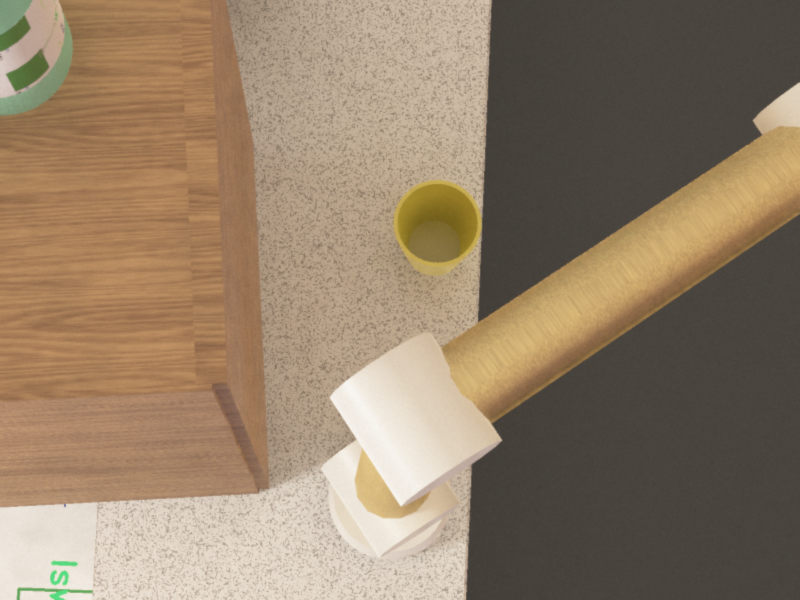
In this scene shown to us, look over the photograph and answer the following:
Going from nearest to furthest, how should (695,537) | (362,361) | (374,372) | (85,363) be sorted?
1. (85,363)
2. (374,372)
3. (362,361)
4. (695,537)

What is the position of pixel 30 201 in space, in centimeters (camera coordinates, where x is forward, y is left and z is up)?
(143.3, 20.5, 5.5)

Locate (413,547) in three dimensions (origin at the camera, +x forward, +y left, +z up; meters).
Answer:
(1.998, -0.010, -0.191)

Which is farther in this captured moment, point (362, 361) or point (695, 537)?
point (695, 537)

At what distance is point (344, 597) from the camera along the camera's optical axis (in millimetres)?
2025

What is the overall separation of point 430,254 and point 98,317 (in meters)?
0.673

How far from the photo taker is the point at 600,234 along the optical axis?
277.0 centimetres

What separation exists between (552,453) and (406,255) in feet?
2.549

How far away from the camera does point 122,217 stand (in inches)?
56.40

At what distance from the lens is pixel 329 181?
2080 millimetres

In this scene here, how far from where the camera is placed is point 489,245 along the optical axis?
2767 mm

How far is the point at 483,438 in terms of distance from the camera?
1553mm

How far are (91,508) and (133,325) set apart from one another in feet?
2.087

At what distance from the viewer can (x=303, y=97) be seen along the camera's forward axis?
2091mm

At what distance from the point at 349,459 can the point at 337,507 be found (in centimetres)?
10.9

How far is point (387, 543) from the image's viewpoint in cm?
190.0

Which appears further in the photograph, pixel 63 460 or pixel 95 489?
pixel 95 489
